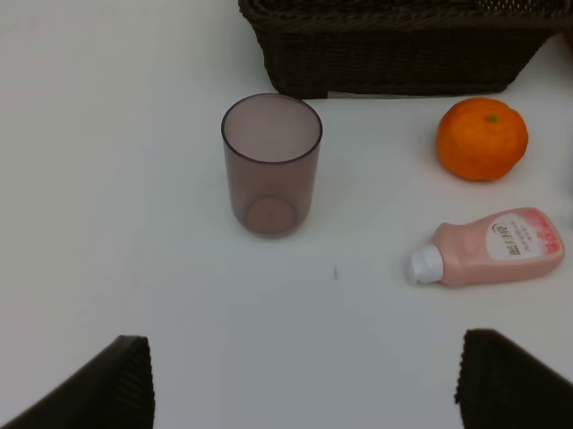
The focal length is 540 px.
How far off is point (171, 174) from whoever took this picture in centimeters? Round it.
48 cm.
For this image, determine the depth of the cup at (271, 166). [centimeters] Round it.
36 cm.
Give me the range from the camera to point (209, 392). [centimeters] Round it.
37 cm.
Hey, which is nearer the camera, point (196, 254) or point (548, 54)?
Point (196, 254).
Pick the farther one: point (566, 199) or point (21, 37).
Point (21, 37).
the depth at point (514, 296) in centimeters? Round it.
41 cm.
